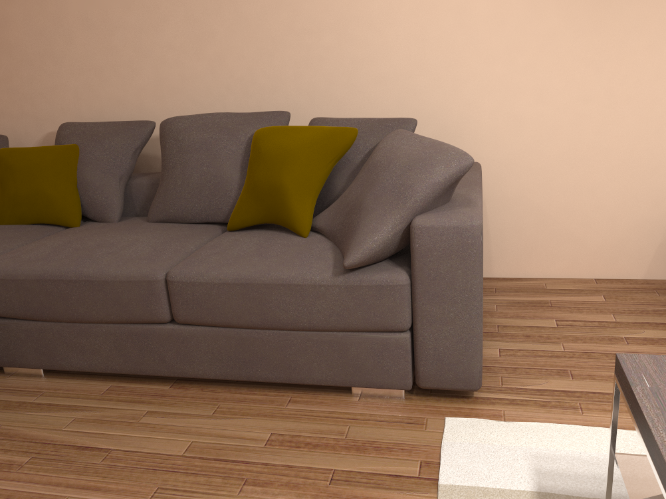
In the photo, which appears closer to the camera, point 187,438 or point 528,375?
point 187,438

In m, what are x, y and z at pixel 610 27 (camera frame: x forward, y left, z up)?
(3.07, -1.45, 1.16)

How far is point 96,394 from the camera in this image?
2619mm

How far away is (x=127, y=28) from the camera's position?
3.67 metres

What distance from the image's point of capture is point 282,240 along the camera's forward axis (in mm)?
2664

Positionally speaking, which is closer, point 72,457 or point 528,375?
point 72,457

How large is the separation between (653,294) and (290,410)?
2.14 meters

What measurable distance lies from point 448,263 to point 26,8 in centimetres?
330

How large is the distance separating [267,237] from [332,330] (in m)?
0.62

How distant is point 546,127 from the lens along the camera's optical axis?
3.29 m

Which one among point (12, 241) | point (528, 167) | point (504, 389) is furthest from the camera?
point (528, 167)

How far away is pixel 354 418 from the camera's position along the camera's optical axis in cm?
229

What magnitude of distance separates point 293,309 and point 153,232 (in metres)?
1.04

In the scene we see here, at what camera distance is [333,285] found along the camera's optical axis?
228cm

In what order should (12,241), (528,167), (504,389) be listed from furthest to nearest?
(528,167), (12,241), (504,389)

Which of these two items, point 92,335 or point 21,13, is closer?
point 92,335

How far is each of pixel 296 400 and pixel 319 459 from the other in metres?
0.40

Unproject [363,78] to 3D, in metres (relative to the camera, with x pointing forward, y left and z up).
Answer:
(3.44, -0.18, 1.00)

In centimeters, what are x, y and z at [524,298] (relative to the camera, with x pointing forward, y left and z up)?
(328, -107, -27)

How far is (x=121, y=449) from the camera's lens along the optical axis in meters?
2.21

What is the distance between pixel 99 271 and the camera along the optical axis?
2532mm

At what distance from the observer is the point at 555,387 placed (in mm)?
2402

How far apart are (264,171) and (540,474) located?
1.72 m
